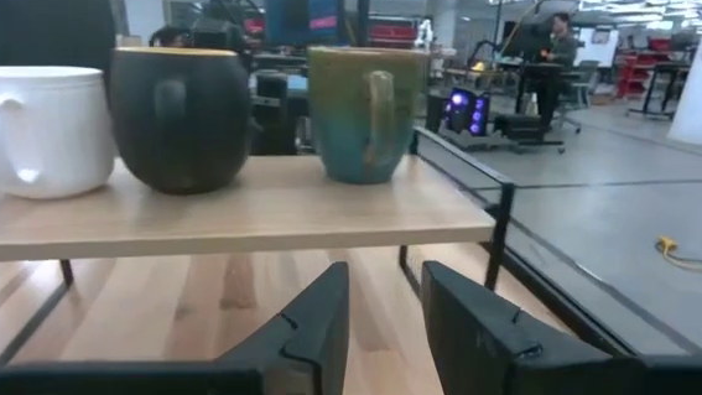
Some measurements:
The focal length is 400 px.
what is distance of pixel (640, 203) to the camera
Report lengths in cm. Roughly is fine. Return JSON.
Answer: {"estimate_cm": 314}
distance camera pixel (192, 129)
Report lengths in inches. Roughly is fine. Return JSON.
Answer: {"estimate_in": 11}
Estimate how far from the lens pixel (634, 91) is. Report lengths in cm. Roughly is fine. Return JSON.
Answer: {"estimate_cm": 495}
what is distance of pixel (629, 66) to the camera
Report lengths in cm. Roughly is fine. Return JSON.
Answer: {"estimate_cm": 478}
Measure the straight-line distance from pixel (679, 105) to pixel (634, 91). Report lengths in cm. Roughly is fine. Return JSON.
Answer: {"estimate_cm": 49}
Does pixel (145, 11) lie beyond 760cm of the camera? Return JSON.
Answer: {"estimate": false}
